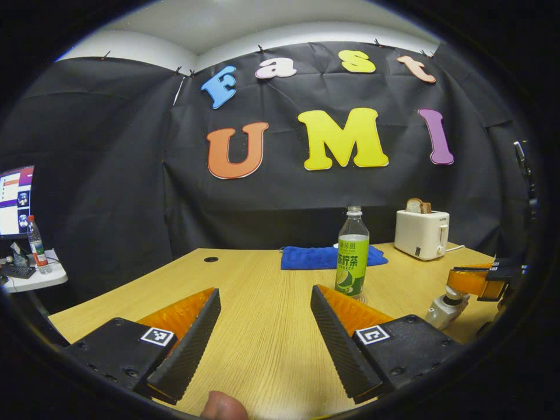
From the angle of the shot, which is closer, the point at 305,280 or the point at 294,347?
the point at 294,347

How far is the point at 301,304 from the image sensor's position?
0.32 metres

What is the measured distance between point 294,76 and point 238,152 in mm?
555

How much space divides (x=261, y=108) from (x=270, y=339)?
93.2 cm

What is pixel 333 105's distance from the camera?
0.66 metres

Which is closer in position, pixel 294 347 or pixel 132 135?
pixel 294 347

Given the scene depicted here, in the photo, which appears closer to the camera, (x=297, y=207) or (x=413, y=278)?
(x=413, y=278)

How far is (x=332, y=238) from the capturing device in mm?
695

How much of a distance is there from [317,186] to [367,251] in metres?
0.41

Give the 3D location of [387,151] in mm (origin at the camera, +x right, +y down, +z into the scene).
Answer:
(445, -269, 633)

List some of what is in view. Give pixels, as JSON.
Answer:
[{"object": "white teapot", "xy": [445, 309]}]

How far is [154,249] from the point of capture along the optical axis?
68.7 centimetres

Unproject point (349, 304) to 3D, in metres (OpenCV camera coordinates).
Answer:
(0.052, 0.076, 0.111)

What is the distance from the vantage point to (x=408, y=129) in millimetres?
593

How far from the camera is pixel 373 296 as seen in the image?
0.32 meters

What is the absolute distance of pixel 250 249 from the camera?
71.8 centimetres

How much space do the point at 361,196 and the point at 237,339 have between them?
25.56 inches

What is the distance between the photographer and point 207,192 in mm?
758
